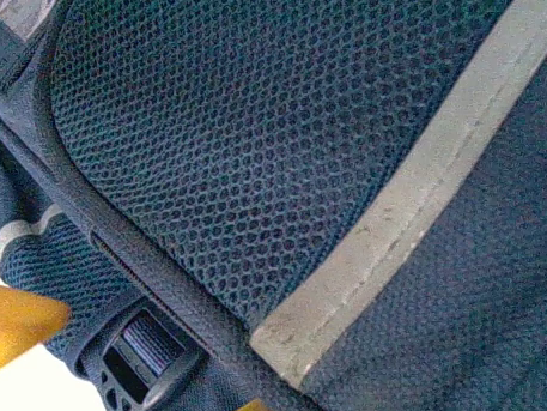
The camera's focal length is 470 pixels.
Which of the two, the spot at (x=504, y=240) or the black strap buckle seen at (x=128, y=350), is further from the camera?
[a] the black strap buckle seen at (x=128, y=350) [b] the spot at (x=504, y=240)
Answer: a
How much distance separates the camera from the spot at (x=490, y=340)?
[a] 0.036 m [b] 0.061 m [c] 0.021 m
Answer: b
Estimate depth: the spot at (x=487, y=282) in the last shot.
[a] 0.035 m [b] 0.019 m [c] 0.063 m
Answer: c
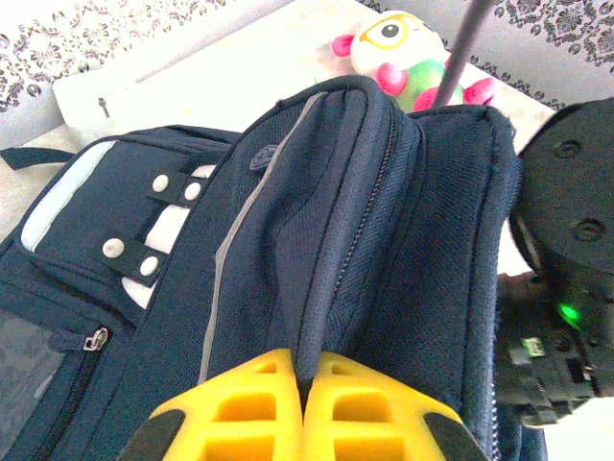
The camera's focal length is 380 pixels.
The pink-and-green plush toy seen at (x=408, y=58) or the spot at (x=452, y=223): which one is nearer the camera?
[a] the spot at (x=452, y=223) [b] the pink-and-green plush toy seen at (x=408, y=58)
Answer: a
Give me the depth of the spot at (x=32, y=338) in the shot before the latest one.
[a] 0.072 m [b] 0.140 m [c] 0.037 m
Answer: a
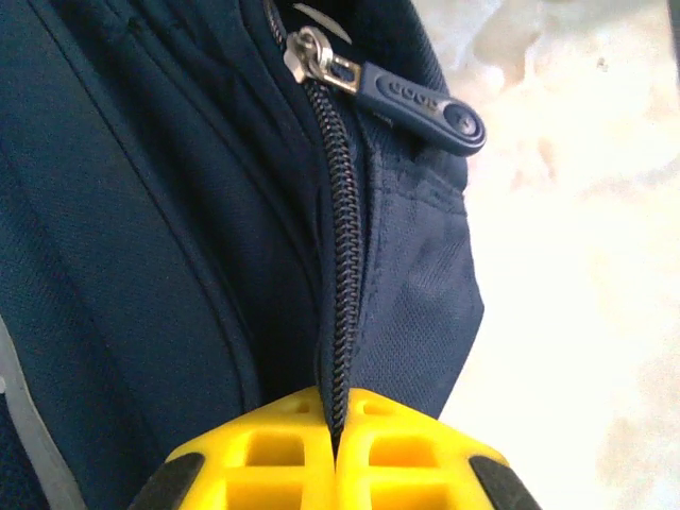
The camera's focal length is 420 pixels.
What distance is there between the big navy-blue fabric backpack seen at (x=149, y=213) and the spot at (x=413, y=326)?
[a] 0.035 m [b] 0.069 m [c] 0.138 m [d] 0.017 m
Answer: b
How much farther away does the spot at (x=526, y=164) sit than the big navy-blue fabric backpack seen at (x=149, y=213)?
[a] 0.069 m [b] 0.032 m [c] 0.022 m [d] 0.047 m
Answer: a
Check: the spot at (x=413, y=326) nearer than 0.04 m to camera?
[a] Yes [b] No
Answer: b
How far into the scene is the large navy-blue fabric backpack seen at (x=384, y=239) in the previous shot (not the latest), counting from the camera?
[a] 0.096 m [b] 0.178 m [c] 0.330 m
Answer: a
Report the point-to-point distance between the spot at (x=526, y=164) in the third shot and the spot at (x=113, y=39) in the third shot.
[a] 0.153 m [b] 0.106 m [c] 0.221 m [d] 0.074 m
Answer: a
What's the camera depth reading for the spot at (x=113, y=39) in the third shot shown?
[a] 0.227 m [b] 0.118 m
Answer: b
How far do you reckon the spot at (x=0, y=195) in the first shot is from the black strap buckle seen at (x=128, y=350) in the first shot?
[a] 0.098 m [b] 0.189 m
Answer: a
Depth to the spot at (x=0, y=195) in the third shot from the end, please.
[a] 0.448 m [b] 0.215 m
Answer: b
